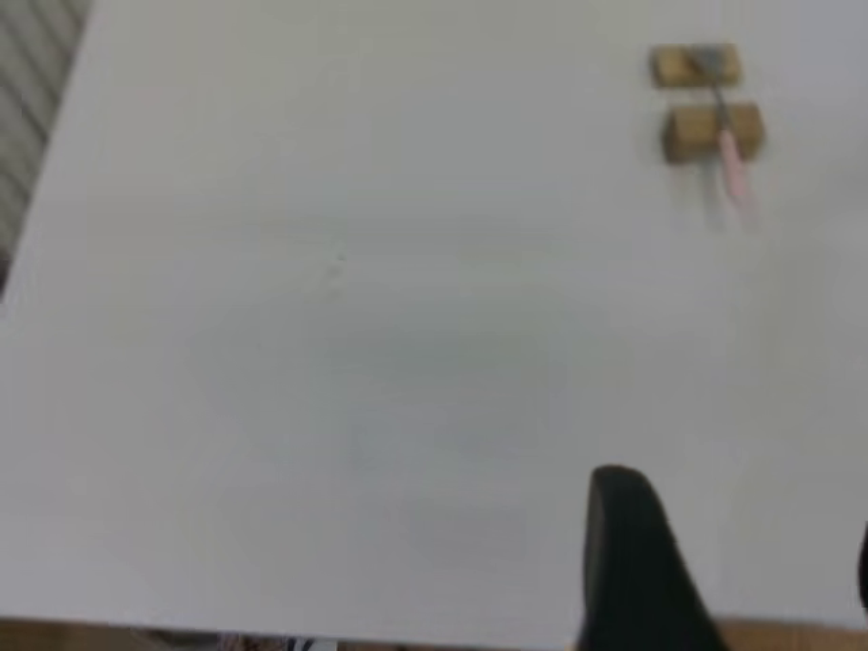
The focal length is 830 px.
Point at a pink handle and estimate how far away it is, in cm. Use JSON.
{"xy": [734, 166], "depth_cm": 55.2}
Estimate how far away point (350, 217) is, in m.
0.57
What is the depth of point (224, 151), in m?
0.59
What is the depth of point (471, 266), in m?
0.55
